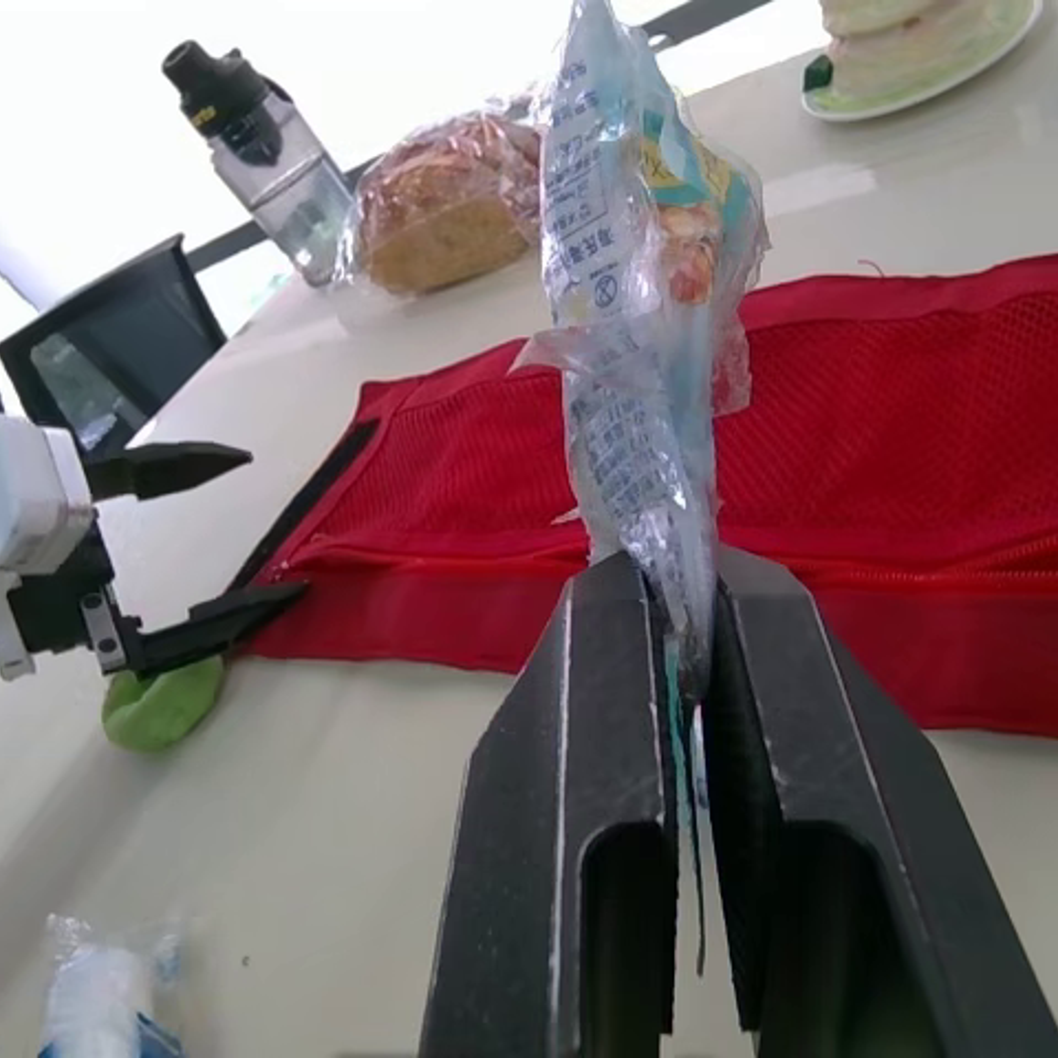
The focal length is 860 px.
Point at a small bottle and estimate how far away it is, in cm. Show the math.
Pixel: (272, 164)
Edges: (225, 183), (308, 125)
Apparent size = sqrt((308 - 225)^2 + (183 - 125)^2) = 101 px
Actual size ≈ 8.3 cm
Depth = focal length * actual size / apparent size = 860 * 8.3 / 101 = 70.7 cm
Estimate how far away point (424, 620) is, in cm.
33.1
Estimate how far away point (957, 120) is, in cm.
39.5
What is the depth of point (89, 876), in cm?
34.3
